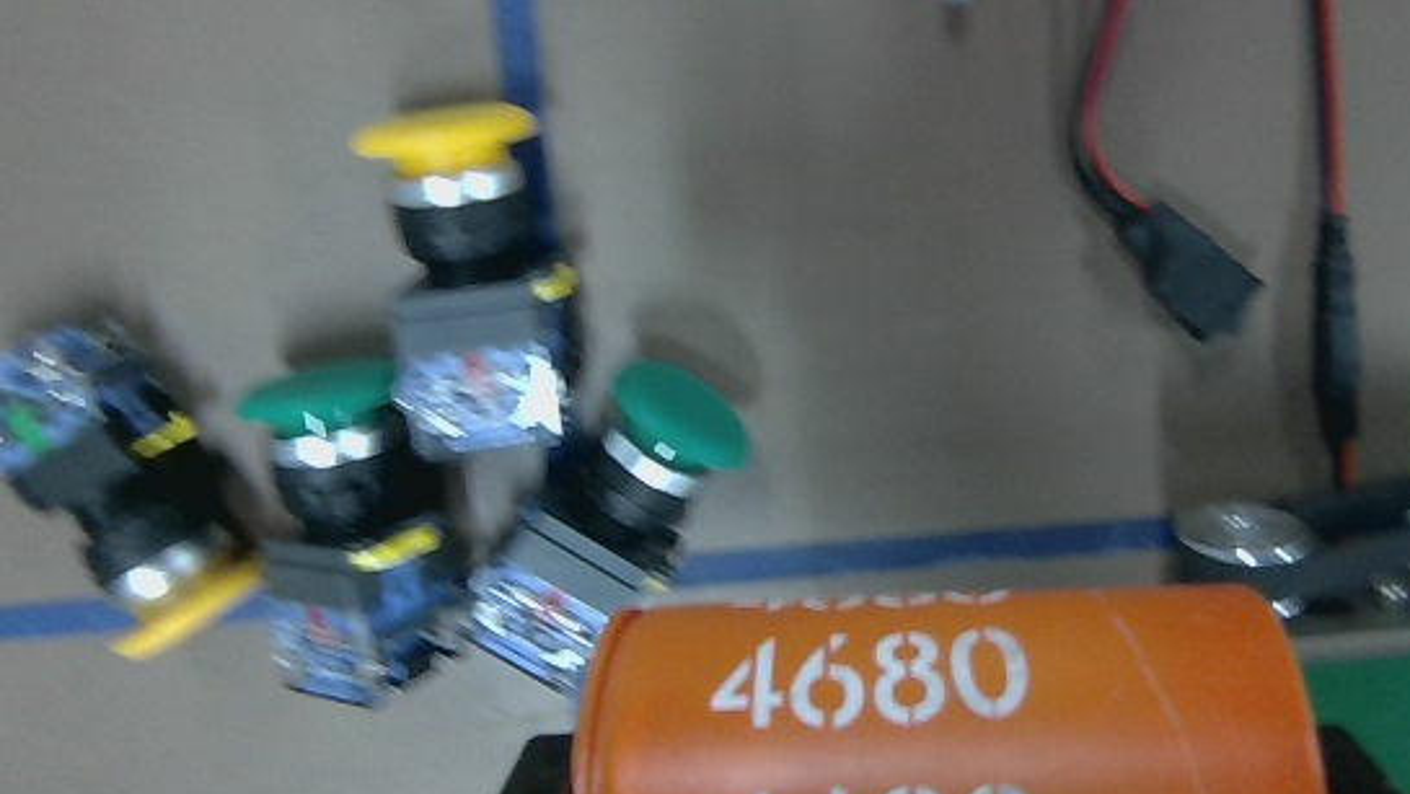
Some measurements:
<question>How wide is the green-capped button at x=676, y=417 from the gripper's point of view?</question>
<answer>3.6 centimetres</answer>
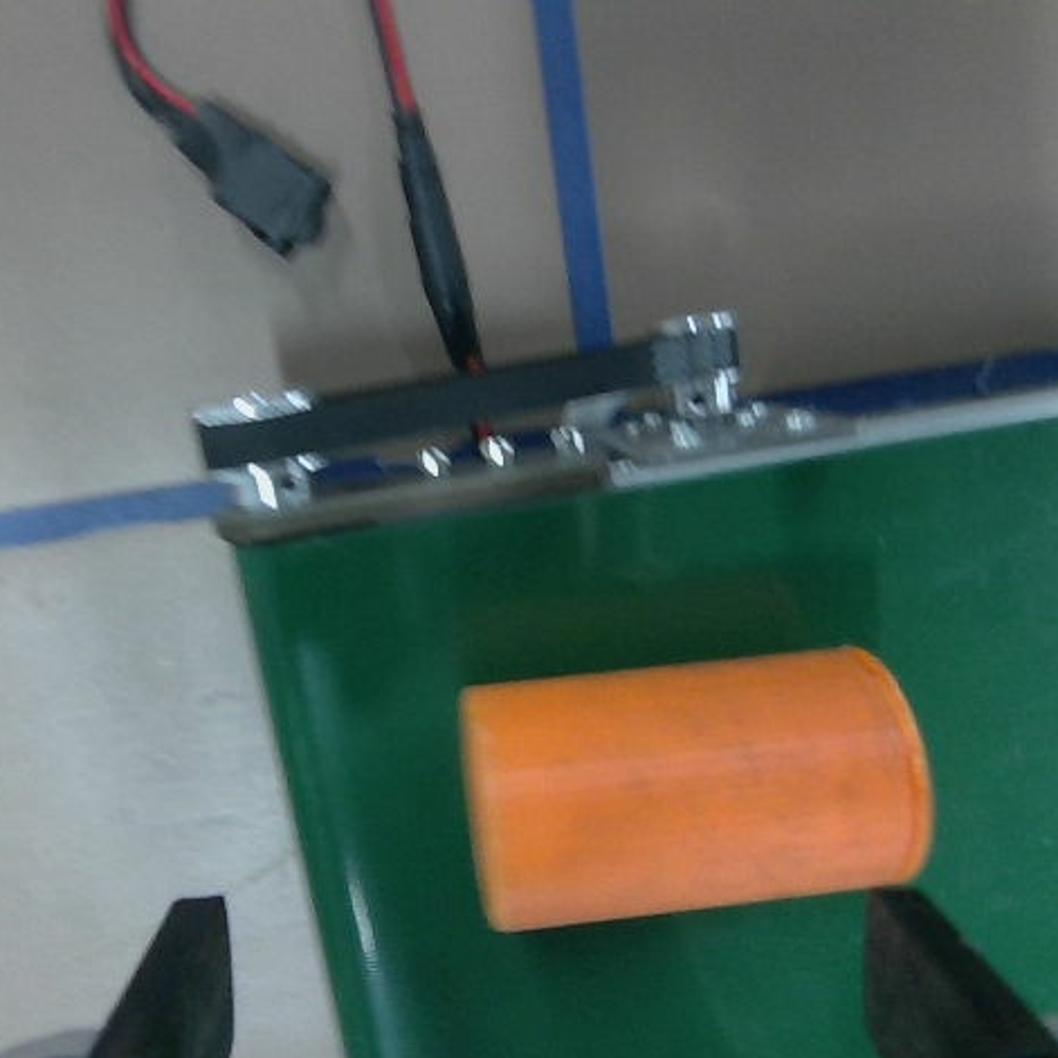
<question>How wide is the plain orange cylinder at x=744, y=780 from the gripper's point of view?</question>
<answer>4.7 centimetres</answer>
